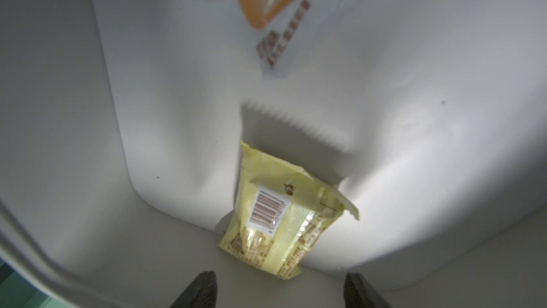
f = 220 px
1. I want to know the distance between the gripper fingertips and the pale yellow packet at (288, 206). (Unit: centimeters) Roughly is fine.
3
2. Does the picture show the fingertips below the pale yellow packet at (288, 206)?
yes
